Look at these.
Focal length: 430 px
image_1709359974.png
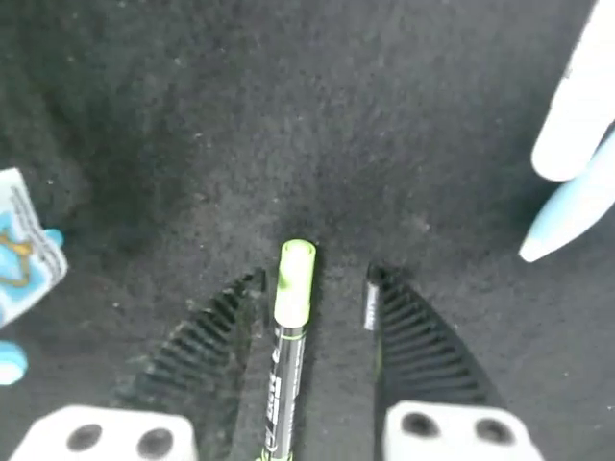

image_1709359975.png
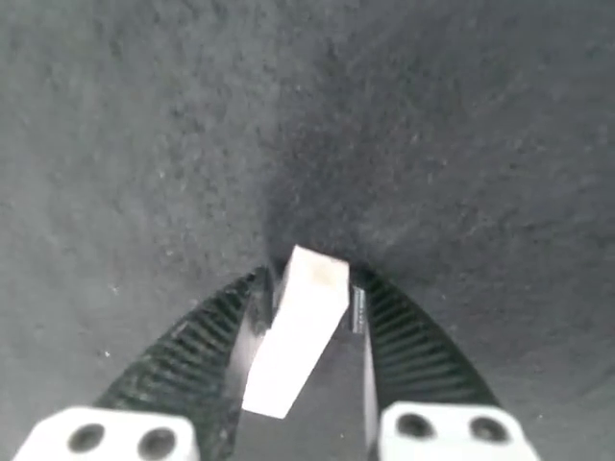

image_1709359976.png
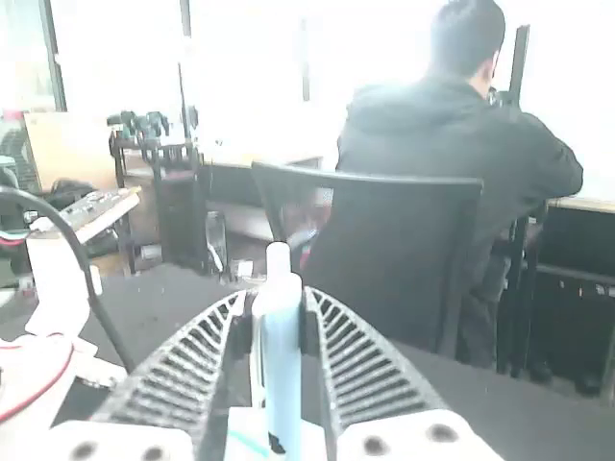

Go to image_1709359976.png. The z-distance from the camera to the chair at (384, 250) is 793 millimetres.
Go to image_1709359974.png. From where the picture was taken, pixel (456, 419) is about 76 millimetres away.
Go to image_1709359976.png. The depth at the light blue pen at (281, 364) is 132 millimetres.
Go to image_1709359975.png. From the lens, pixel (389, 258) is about 111 millimetres away.
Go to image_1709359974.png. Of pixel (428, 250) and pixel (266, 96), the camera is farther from pixel (428, 250).
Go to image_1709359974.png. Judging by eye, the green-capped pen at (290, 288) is 124 millimetres from the camera.
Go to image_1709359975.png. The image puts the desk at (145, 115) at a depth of 97 millimetres.
